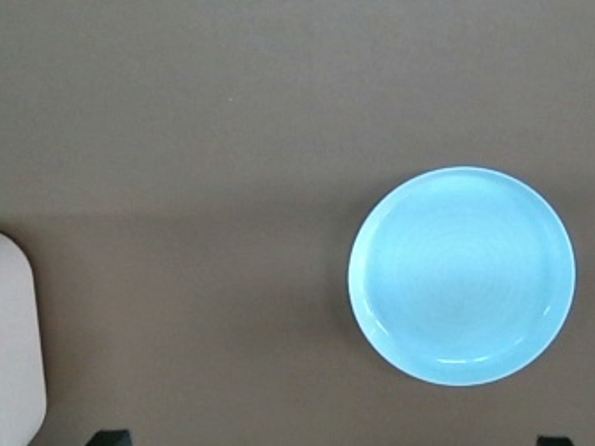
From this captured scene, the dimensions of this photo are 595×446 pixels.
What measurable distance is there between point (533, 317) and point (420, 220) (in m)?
0.13

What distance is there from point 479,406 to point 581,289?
136 mm

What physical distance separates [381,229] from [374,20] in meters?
0.17

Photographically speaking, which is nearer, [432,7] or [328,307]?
[432,7]

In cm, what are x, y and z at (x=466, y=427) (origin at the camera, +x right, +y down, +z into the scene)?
(14.9, 18.0, 59.5)

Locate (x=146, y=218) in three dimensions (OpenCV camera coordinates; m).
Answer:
(-0.124, -0.004, 0.592)

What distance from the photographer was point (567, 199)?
0.55m

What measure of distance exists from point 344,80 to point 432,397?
28.2cm

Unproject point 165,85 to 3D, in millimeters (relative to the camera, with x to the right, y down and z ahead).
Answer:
(-105, -111, 568)

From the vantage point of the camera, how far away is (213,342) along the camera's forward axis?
607 mm

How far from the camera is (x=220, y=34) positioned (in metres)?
0.56

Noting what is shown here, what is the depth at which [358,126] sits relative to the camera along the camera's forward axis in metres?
0.56

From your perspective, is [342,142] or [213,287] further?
[213,287]

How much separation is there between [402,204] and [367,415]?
0.19 metres

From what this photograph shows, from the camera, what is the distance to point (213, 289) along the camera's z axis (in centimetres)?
59.8

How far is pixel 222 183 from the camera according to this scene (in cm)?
57.8

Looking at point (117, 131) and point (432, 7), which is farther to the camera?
point (117, 131)

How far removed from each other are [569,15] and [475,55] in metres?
0.08

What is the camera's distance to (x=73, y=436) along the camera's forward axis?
639 mm

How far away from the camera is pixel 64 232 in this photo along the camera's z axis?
0.60 metres

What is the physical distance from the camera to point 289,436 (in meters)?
0.61
